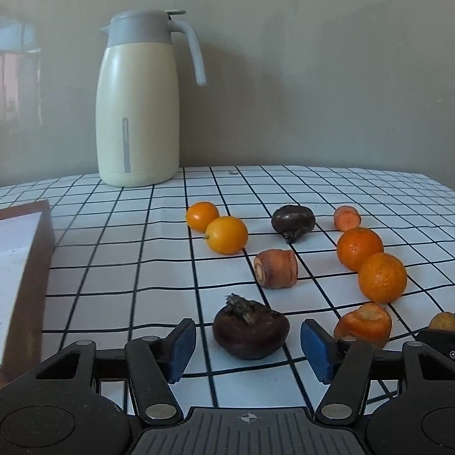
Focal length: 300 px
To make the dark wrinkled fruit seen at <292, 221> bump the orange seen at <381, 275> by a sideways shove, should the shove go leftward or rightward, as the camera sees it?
Rightward.
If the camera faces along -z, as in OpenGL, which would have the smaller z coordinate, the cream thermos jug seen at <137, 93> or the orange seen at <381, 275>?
The cream thermos jug.
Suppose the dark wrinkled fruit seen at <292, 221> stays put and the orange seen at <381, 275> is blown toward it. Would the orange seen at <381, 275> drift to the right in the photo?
No.
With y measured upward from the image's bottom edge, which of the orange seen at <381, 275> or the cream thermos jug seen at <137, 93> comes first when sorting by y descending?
The cream thermos jug.
